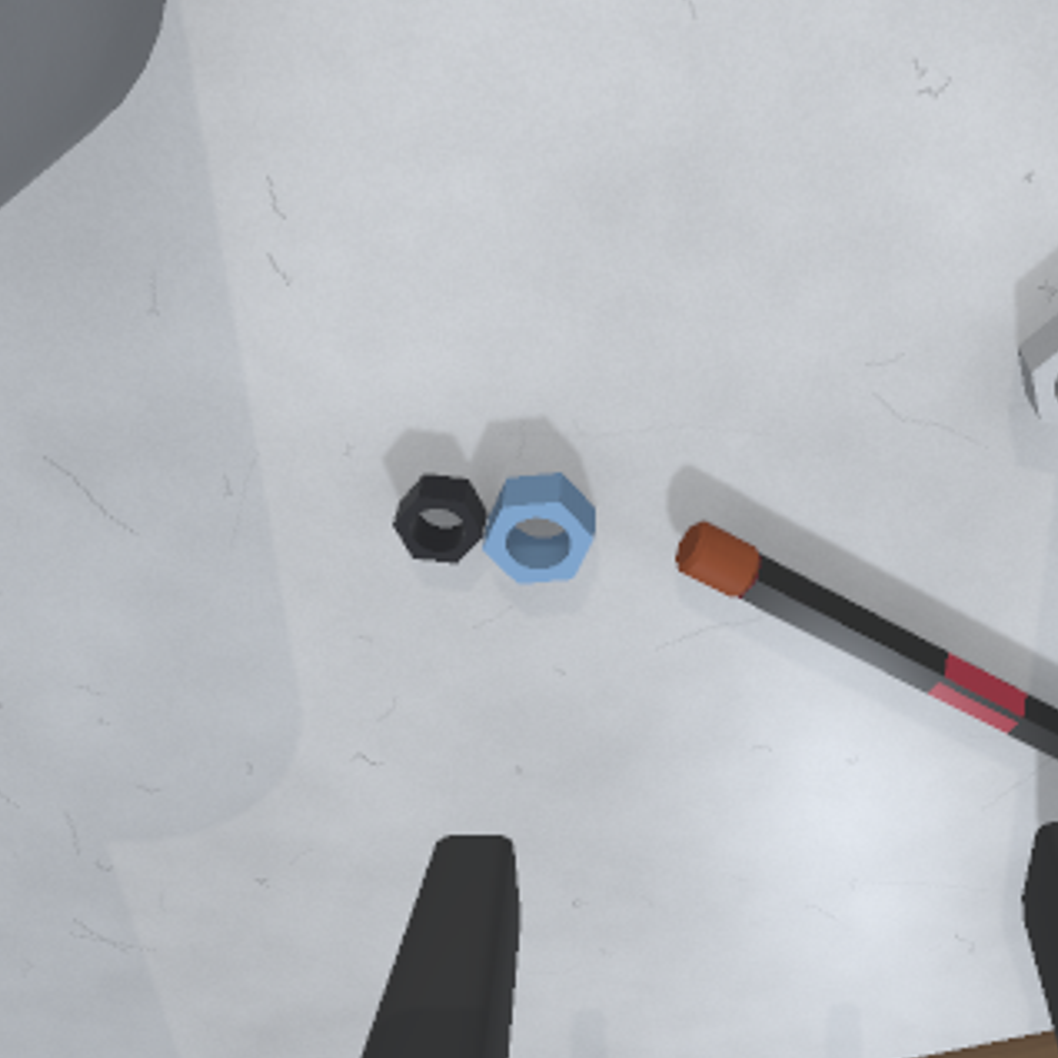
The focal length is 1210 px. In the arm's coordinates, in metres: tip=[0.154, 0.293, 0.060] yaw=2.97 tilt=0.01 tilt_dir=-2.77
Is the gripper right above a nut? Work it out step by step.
Nut: at (537, 550)
Spot straight below the gripper: (715, 357)
Gap right in the image ≈ -0.031 m
Gap up in the image ≈ -0.035 m
Image right, in the arm's axes = (cos(yaw), sin(yaw)) = (cos(2.97), sin(2.97)) = (-0.985, 0.171)
Image up, in the arm's axes = (-sin(yaw), cos(yaw)) = (-0.171, -0.985)
Move = gap right × image right + gap up × image up = -0.031 × (-0.985, 0.171) + (-0.035) × (-0.171, -0.985) = (0.037, 0.029) m
Goal = tip + move = (0.154, 0.293) + (0.037, 0.029) = (0.191, 0.322) m
Distance to move = √(0.037² + 0.029²) = 0.047 m
Lined up (within 0.02 m)? 0.047 ≥ 0.02, so no
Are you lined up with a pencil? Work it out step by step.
Pencil: at (916, 660)
Spot straight below the gripper: (715, 357)
Gap right in the image ≈ 0.035 m
Gap up in the image ≈ -0.057 m
Image right, in the arm's axes = (cos(yaw), sin(yaw)) = (cos(2.97), sin(2.97)) = (-0.985, 0.171)
Image up, in the arm's axes = (-sin(yaw), cos(yaw)) = (-0.171, -0.985)
Move = gap right × image right + gap up × image up = 0.035 × (-0.985, 0.171) + (-0.057) × (-0.171, -0.985) = (-0.025, 0.062) m
Goal = tip + move = (0.154, 0.293) + (-0.025, 0.062) = (0.129, 0.355) m
Distance to move = √((-0.025)² + 0.062²) = 0.067 m
Lined up (within 0.02 m)? 0.067 ≥ 0.02, so no
